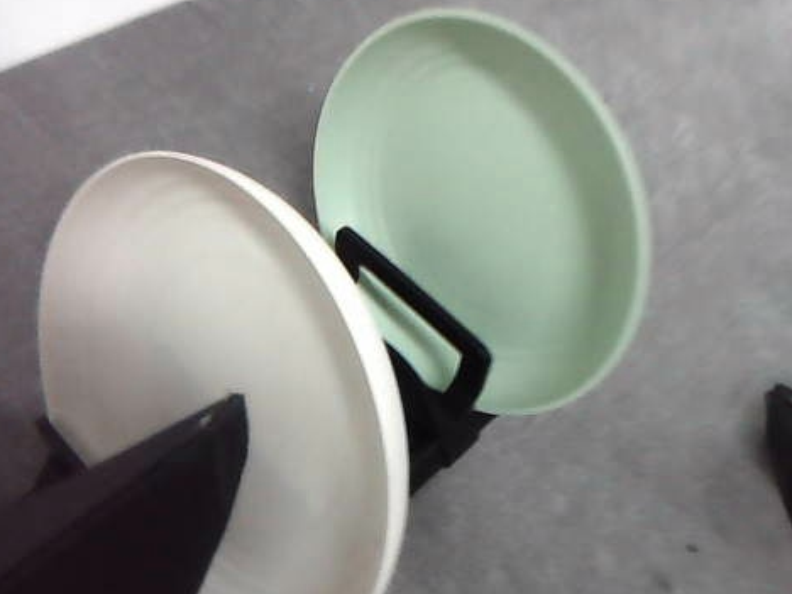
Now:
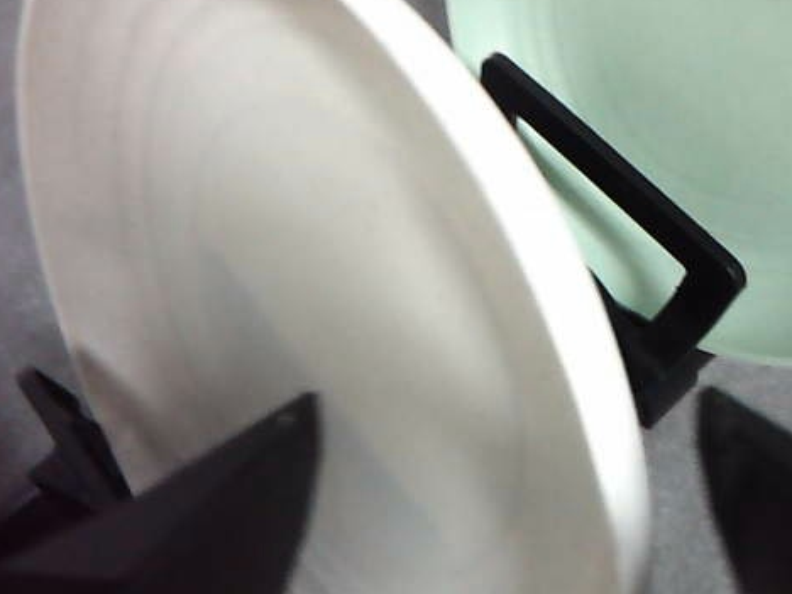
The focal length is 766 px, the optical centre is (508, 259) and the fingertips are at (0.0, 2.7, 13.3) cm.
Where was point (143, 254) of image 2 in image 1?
[112, 350]
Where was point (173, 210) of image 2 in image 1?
[141, 319]
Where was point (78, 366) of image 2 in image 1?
[55, 423]
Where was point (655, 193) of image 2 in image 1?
[439, 309]
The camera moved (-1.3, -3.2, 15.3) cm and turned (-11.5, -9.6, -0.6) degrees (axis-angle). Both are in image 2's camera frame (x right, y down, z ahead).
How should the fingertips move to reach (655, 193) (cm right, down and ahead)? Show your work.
Same point in image 1: (439, 309)
Lens distortion: small
Corrected for the turn = (439, 309) rotated by (11.5, 9.6, 0.6) degrees = (568, 154)
Parallax in x = 568 − 655 = -87 px
Pixels from centre = 568 − 508 = 60 px
Depth = (focal length × move right − pixels from centre × move ahead) ÷ parallax = (766 × (-1.3) − 60 × 15.3) ÷ (-87) = (-995.8 − 918) ÷ (-87) = -1913.8 ÷ (-87) = 22.0 cm
Right of the camera = (x − centre x) × depth ÷ focal length = (655 − 508) × 22.0 ÷ 766 = 4.2 cm
Down from the camera = (y − centre y) × depth ÷ focal length = (193 − 259) × 22.0 ÷ 766 = -1.9 cm
Offset = (right, down, depth) − fingertips = (4.2, -1.9, 22.0) − (0.0, 2.7, 13.3) = (4.2, -4.6, 8.7) cm
Would closing now pinch that exact spot? no
